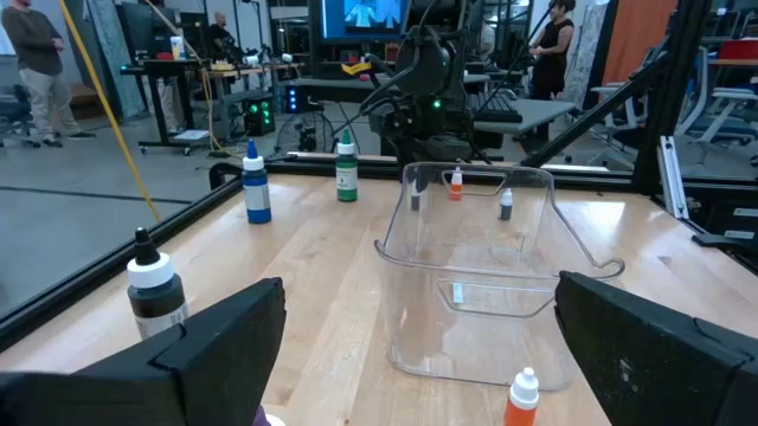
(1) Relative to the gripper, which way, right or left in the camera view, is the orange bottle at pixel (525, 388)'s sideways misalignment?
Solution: right
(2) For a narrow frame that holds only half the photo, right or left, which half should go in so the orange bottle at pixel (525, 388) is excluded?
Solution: left
